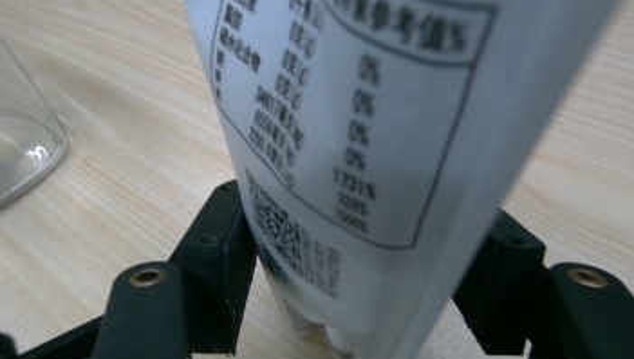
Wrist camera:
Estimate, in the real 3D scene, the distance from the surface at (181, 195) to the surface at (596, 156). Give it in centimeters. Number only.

18.2

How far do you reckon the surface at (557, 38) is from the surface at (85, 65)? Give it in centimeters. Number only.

25.1

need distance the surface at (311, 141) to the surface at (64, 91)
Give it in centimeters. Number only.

21.3

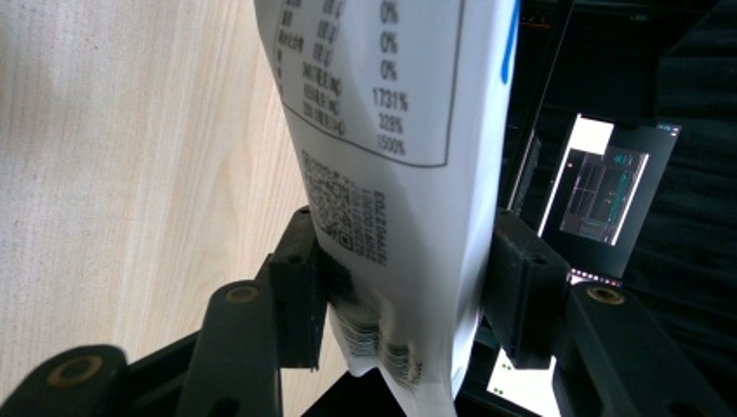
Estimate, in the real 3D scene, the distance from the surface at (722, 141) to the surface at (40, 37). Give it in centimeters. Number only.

166.6

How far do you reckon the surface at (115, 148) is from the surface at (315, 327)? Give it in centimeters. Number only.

14.1

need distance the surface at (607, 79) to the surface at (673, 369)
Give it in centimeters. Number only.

140.7

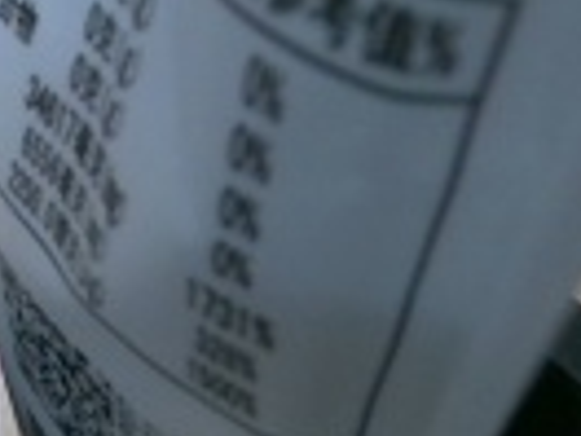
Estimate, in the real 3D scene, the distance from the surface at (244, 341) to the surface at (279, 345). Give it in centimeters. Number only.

0.3

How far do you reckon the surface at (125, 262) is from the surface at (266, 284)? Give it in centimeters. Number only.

1.2

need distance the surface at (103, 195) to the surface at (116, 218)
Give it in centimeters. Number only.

0.2

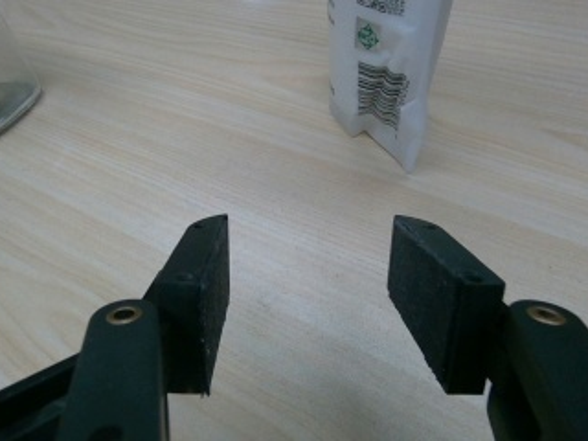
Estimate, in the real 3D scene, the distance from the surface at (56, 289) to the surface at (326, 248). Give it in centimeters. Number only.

11.1

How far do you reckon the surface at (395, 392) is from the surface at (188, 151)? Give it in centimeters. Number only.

14.9

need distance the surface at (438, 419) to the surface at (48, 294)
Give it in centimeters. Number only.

14.9

